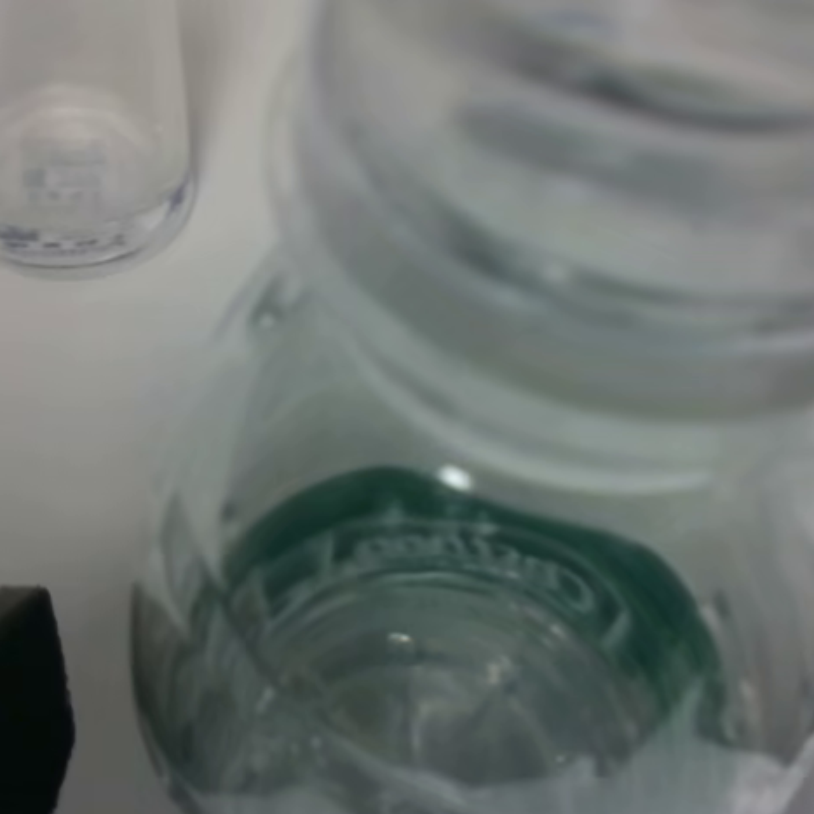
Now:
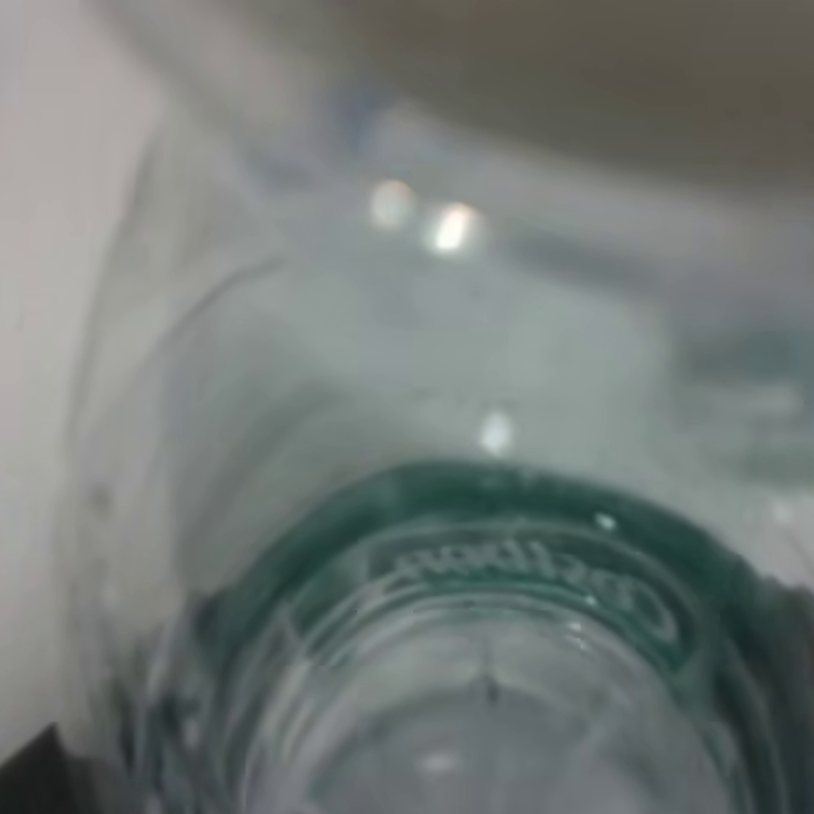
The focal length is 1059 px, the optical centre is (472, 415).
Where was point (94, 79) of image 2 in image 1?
out of view
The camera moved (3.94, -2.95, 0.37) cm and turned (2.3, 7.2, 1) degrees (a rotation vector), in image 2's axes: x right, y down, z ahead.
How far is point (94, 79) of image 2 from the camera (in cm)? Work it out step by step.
Match in image 1: out of view, so can't triangulate
Depth by eye: about 34.4 cm
